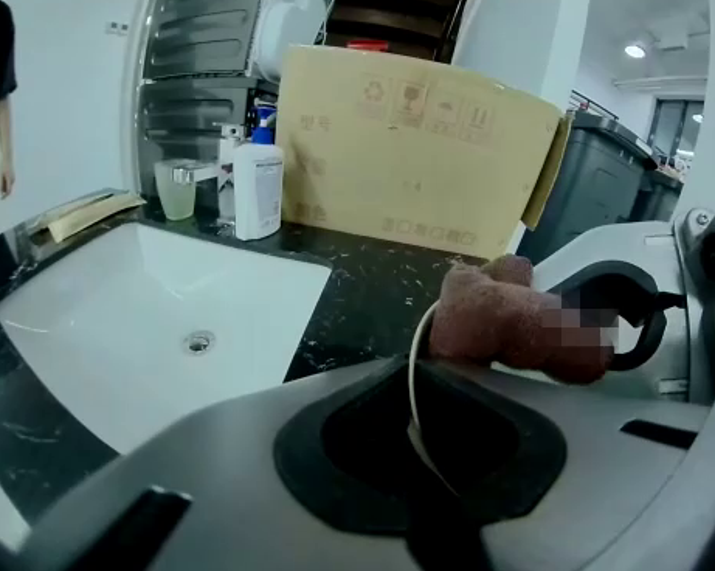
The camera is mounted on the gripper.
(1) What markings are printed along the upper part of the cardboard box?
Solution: It has a row of packaging symbols, including a recycling sign and a glass.
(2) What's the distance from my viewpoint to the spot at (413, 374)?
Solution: Approximately 0.104 metres
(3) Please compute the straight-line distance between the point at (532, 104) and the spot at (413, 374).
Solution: Approximately 0.469 metres
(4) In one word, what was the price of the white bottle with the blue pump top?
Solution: Unknown
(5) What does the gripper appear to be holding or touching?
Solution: It appears to be touching a brown, fuzzy-looking object.
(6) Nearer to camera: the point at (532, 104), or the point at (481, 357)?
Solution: The point at (481, 357)
